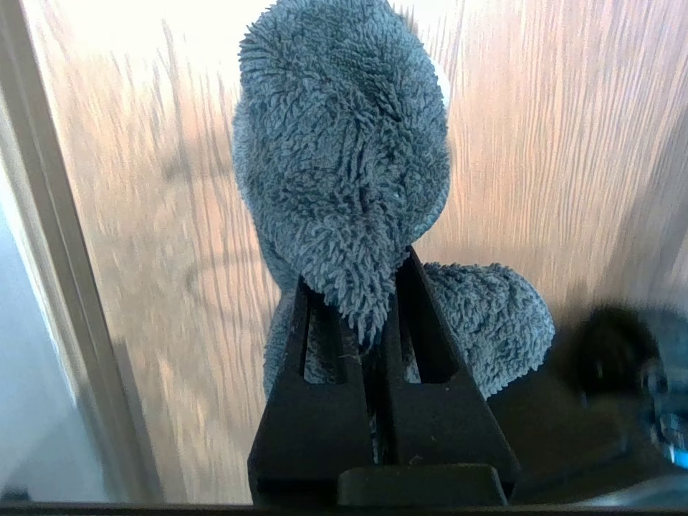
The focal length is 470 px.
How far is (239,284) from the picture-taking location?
0.523m

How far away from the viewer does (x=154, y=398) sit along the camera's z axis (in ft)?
1.958

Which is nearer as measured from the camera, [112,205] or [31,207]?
[31,207]

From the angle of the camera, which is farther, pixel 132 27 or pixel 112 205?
pixel 112 205

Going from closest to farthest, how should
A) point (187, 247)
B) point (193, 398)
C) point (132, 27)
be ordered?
1. point (132, 27)
2. point (187, 247)
3. point (193, 398)

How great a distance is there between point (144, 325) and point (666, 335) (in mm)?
548

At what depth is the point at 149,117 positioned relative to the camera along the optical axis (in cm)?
42.8

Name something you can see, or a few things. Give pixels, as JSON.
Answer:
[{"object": "cloth", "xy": [345, 158]}]

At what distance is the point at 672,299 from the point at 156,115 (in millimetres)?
594

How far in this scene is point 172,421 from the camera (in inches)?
24.32

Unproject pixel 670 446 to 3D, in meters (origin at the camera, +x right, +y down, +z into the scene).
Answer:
(0.245, 0.142, 0.366)

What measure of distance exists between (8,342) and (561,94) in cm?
54.3

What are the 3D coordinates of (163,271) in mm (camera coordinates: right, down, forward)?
(-201, 15, 509)

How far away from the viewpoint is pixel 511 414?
1.476ft

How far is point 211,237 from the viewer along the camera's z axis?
19.42 inches

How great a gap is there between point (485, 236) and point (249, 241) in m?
0.251

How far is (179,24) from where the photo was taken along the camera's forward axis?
39.3cm

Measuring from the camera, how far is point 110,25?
0.388 m
